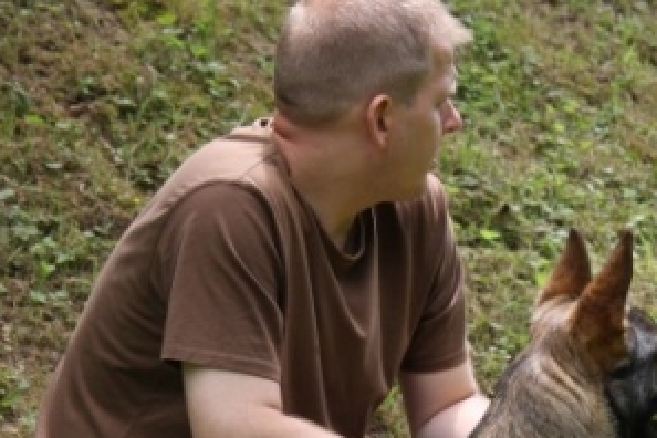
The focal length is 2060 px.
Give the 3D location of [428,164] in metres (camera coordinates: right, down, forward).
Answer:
(0.31, -0.17, 6.41)

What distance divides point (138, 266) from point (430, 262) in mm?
1044

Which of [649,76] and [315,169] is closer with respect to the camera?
[315,169]

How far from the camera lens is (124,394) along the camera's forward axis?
6541 mm

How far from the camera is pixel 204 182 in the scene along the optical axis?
20.6 ft

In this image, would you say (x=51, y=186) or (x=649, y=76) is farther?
(x=649, y=76)

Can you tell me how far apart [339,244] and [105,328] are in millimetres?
784

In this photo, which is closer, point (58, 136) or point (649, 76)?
point (58, 136)

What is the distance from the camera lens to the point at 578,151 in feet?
47.3

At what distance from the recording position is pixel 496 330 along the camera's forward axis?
39.9 ft

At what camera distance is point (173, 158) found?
12634 mm

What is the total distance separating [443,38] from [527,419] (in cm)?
119

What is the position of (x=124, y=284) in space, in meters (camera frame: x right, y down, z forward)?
(-0.63, 0.20, 6.45)

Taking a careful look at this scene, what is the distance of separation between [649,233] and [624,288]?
7976mm

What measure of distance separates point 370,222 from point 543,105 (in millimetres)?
8387

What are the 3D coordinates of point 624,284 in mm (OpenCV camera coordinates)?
(855, 187, 5920)

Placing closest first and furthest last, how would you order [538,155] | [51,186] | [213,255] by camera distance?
[213,255]
[51,186]
[538,155]

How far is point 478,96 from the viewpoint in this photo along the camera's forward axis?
14.6 m

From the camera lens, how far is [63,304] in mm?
11309

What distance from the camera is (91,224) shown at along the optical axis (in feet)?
39.1

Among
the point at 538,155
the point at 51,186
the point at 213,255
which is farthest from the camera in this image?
the point at 538,155

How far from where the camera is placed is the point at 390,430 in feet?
37.0

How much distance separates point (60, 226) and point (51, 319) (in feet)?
2.49
